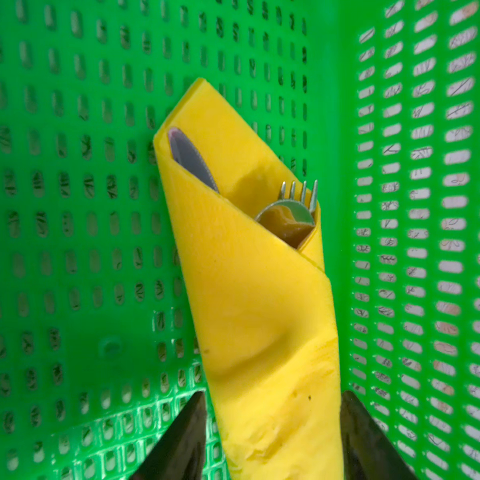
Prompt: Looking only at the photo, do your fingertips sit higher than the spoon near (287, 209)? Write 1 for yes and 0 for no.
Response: 0

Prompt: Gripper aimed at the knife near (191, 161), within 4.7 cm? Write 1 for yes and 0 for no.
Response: 0

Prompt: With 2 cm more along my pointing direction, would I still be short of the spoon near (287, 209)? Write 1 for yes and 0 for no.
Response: 1

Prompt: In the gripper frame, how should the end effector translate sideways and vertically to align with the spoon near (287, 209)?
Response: right 0.006 m / up 0.054 m

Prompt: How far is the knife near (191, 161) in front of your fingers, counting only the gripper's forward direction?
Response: 0.036 m

